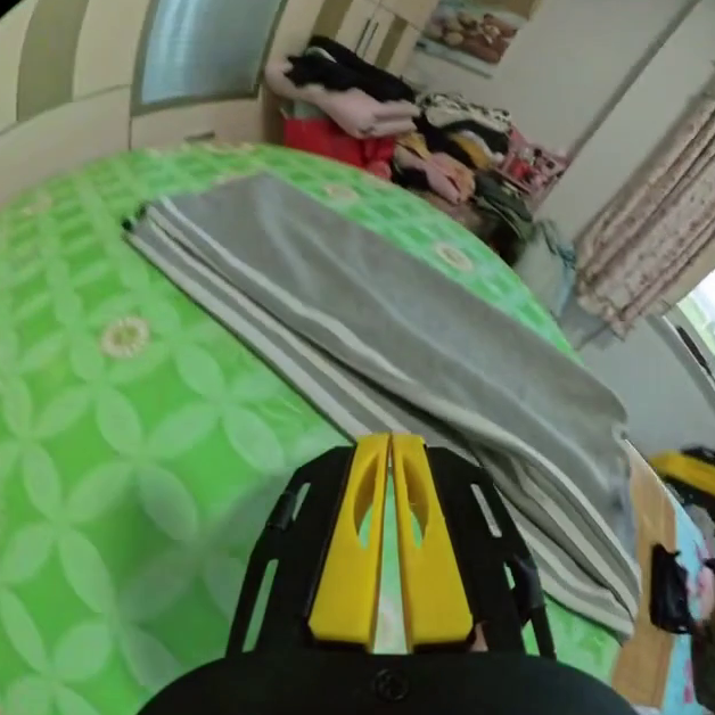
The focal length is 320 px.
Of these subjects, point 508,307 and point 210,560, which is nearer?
point 210,560

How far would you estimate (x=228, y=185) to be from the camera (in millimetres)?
431

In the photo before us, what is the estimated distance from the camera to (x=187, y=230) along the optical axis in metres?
0.326

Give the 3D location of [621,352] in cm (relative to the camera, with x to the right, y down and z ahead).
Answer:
(162.6, -13.3, 160.4)

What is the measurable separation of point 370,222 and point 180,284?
309 millimetres

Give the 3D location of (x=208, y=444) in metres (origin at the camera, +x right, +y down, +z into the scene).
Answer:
(-0.101, 0.054, 0.198)

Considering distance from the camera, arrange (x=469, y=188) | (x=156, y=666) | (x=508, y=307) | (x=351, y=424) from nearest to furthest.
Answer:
1. (x=156, y=666)
2. (x=351, y=424)
3. (x=508, y=307)
4. (x=469, y=188)

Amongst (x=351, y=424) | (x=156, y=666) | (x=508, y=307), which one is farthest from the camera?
(x=508, y=307)

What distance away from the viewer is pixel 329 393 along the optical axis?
250 millimetres

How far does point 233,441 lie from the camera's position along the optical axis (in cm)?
20.5

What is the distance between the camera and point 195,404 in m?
0.214

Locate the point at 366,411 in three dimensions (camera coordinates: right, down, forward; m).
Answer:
(0.007, 0.042, 0.249)

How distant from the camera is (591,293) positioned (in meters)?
1.472

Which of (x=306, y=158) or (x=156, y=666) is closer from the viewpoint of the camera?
(x=156, y=666)

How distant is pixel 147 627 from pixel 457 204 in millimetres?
1637

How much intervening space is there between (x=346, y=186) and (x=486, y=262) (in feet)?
0.962

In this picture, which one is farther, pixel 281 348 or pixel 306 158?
pixel 306 158

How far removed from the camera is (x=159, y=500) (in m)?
0.163

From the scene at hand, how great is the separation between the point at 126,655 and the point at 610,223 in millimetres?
2082

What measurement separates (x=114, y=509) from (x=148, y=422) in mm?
64

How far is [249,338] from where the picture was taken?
0.869 ft

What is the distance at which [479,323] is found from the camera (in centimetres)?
38.7

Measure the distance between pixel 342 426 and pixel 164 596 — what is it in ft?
0.544
